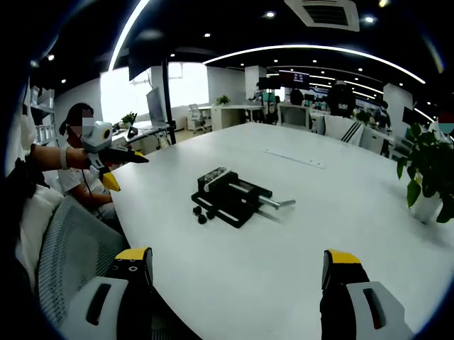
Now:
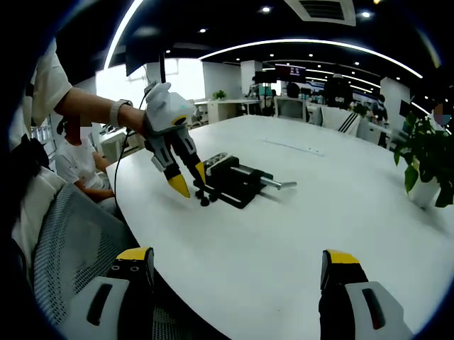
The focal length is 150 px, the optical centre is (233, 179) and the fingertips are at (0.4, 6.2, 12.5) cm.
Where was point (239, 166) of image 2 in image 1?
[238, 182]
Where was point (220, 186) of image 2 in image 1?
[218, 203]
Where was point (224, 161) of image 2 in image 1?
[223, 176]
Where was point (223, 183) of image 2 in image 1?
[220, 200]
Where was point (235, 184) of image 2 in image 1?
[233, 201]
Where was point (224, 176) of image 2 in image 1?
[222, 193]
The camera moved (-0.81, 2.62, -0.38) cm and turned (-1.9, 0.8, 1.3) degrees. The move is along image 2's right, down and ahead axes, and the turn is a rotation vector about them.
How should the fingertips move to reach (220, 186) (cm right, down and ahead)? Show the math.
Same point in image 1: (218, 203)
Lens distortion: small
Without the rotation = (218, 203) rotated by (1.9, -0.8, -1.3) degrees = (216, 198)
Disparity in y = 198 − 186 = 12 px
Pixels from centre = 198 − 179 = 19 px
Depth = (focal length × move down − pixels from centre × move ahead) / disparity = (150 × 2.62 − 19 × (-0.38)) / 12 = (393 − (-7.22)) / 12 = 400.22 / 12 = 33.4 cm
Right of the camera ≈ -2.8 cm
Down from the camera ≈ 1.7 cm
From the fingertips = (right, down, depth) − fingertips = (-2.8, 1.7, 33.4) − (0.4, 6.2, 12.5) = (-3.2, -4.5, 20.9) cm
Between the fingers? no
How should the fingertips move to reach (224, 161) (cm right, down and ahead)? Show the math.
Same point in image 1: (223, 176)
Lens distortion: too large to triangulate
Depth by eye ≈ 36.0 cm
Right of the camera = (x − centre x) × depth / focal length = (224 − 233) × 36.0 / 150 = -2.2 cm
Down from the camera = (y − centre y) × depth / focal length = (161 − 179) × 36.0 / 150 = -4.3 cm
From the fingertips = (right, down, depth) − fingertips = (-2.2, -4.3, 36.0) − (0.4, 6.2, 12.5) = (-2.6, -10.5, 23.5) cm
Between the fingers? no
